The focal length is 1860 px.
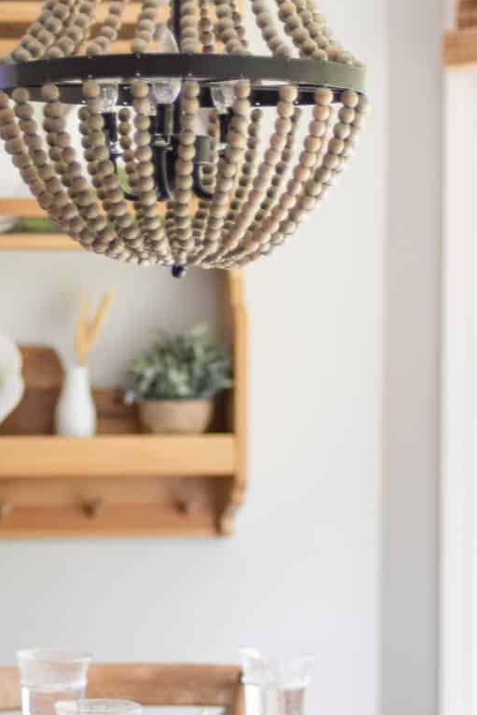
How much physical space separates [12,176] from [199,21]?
164 centimetres

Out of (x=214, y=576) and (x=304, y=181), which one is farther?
(x=214, y=576)

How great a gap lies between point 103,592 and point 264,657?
1251 millimetres

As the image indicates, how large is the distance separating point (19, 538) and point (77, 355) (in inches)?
14.5

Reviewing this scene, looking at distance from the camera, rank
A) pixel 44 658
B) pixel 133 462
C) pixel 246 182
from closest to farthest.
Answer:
pixel 246 182 < pixel 44 658 < pixel 133 462

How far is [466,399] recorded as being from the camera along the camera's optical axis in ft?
11.7

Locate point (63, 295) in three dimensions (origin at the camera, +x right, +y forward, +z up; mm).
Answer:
(-334, 3562, 117)

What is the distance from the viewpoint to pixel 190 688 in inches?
119

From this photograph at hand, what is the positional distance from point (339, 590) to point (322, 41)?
184 cm

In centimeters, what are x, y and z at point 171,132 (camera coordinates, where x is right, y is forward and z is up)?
(-7, 188, 22)

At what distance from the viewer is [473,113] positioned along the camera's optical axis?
3553 mm

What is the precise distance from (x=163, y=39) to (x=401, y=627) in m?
1.86

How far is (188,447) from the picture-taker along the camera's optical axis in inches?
135

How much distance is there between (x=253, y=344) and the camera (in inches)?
143

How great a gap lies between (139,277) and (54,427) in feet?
1.10

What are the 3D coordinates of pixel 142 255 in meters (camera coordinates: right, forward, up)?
(-0.10, 1.97, 0.11)

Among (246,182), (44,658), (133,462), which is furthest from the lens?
(133,462)

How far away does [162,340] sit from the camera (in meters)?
3.56

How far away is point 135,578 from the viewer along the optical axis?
3.57m

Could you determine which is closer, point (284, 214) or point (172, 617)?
point (284, 214)

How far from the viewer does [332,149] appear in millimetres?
1971

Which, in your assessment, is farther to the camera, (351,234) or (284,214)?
(351,234)

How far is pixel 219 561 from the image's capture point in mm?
3598
